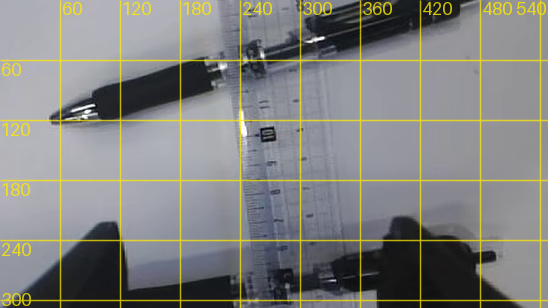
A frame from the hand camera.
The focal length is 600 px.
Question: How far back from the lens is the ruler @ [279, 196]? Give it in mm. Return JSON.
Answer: {"result_mm": 212}

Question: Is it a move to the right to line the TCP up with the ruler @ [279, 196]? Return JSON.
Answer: {"result": true}

